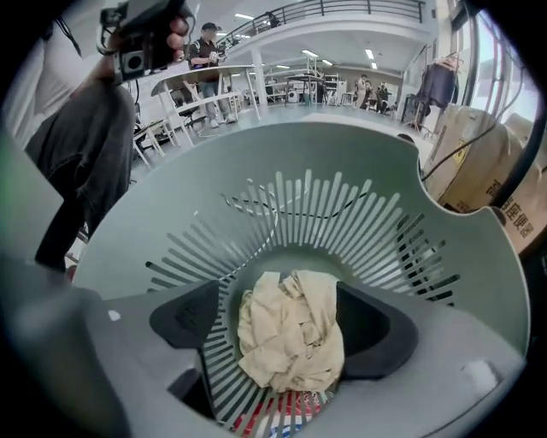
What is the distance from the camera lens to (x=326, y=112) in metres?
1.644

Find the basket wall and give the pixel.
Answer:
(299,172)

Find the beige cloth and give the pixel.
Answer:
[291, 329]
